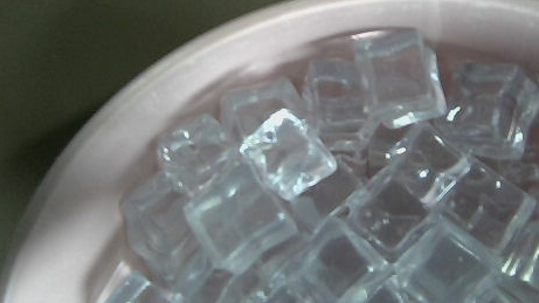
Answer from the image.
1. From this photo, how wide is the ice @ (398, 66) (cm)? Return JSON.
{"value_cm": 2.2}
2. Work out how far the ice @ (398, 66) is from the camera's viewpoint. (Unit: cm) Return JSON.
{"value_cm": 15.5}
